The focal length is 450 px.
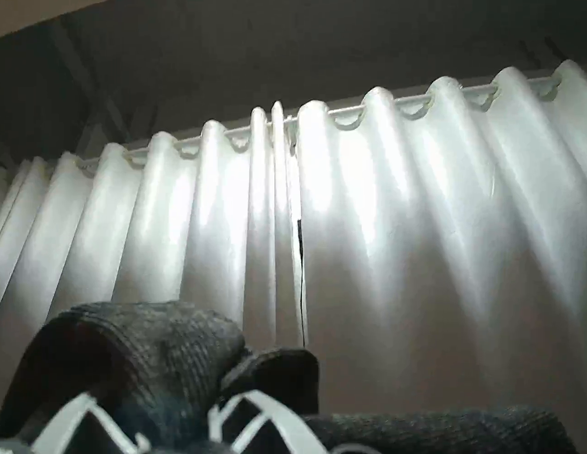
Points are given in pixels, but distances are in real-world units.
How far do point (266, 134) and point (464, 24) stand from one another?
3.42 meters

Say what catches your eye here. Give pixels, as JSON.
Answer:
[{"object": "knit cloth", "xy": [153, 335]}]

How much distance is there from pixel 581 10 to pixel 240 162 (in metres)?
4.16

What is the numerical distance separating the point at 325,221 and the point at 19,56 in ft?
10.20

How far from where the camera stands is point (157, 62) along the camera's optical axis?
409.8 centimetres

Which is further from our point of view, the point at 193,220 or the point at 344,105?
the point at 344,105

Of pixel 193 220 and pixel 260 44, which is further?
pixel 260 44

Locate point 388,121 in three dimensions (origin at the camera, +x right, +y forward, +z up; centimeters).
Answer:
(32.6, 157.8, 35.4)

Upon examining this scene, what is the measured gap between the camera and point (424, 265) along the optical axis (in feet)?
3.99

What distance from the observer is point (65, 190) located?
1.63 meters

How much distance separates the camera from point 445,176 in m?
1.46

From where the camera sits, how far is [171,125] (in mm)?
4090

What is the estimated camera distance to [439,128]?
1584mm

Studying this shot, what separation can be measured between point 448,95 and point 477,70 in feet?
9.41

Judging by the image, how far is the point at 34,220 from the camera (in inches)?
61.46

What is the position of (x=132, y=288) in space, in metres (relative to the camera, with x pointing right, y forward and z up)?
(-0.465, 1.262, -0.184)

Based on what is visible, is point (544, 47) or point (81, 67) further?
point (544, 47)

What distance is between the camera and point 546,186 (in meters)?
1.36
